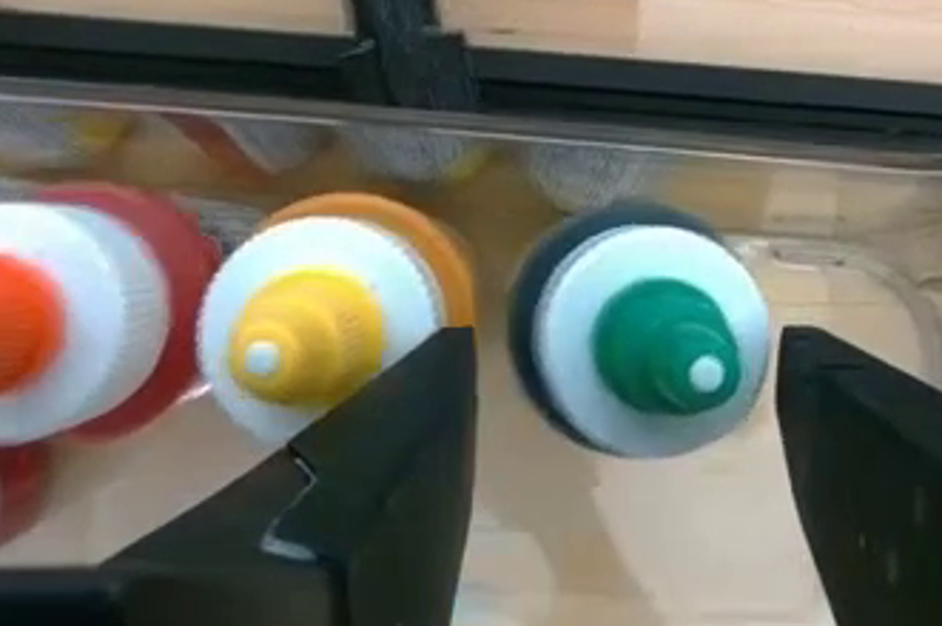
Sweeping the gripper from the image's left edge toward its right edge, which object does it meet first, the yellow-tipped bottle at column 317, row 308 or the green-tipped bottle at column 638, row 345?
the yellow-tipped bottle
Sweeping the green-tipped bottle at column 638, row 345 farther from the orange-tipped red bottle at column 24, row 317: fingers go on which side of the green-tipped bottle at column 638, row 345, left or right, in the camera view?
left
With the gripper at the image centre, which of its sides is less likely to bump the orange-tipped red bottle at column 24, row 317, right or left?
right
Assuming grippers parked at each side edge of the image and the closer one picks things up, will the right gripper pick up the yellow-tipped bottle at column 317, row 308?
no
